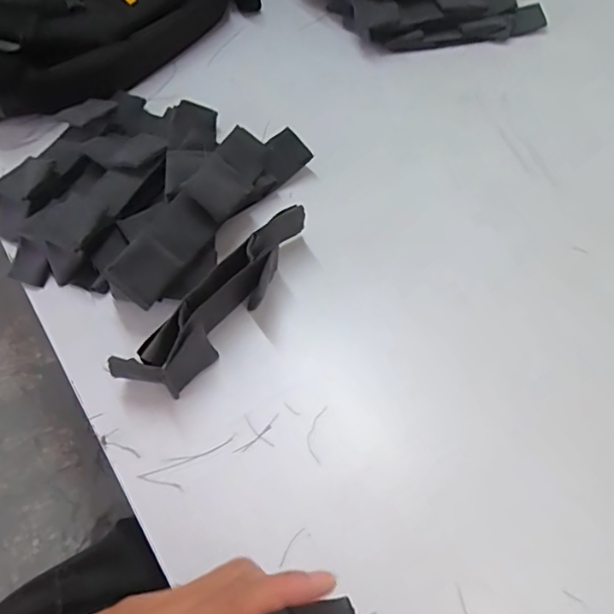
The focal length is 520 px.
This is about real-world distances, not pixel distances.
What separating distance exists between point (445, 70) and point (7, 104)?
497 mm

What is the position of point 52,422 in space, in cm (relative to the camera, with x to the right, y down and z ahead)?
(-62.7, 28.4, 128.3)

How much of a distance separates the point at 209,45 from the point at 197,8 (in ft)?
0.13

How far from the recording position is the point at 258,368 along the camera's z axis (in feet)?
1.40

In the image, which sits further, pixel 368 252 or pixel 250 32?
pixel 250 32

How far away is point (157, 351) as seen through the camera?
38.8 cm

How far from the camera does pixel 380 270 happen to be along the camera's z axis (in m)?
0.51

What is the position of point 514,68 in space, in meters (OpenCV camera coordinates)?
(0.239, -0.274, 0.604)

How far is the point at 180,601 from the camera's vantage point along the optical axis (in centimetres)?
22.5

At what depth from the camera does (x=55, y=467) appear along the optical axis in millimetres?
1232

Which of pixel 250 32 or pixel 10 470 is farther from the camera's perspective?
pixel 10 470

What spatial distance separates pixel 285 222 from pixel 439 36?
35.6cm

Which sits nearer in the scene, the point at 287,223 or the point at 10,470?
the point at 287,223

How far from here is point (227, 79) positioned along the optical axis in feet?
2.07

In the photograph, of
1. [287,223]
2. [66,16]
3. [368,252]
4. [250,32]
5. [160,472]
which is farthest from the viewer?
[250,32]

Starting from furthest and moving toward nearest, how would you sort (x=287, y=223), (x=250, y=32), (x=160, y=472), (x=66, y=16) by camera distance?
(x=250, y=32) > (x=66, y=16) > (x=287, y=223) > (x=160, y=472)

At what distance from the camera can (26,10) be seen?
0.59 metres

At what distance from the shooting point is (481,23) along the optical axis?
63.5 cm

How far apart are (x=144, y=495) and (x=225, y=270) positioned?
0.18 metres

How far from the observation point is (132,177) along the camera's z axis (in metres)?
0.49

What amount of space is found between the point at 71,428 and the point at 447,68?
1136 millimetres

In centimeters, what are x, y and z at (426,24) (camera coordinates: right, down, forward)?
(14.1, -33.4, 62.5)

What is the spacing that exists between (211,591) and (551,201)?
18.54 inches
